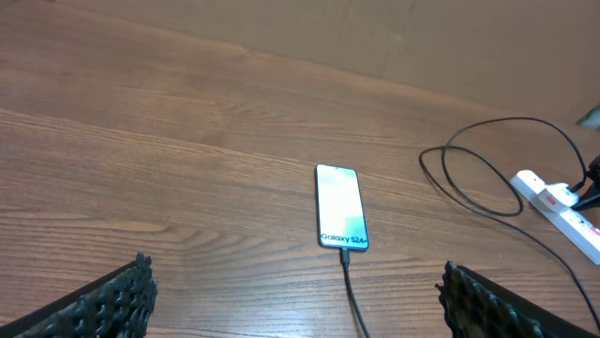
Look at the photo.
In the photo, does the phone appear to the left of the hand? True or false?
false

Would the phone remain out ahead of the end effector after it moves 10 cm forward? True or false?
true

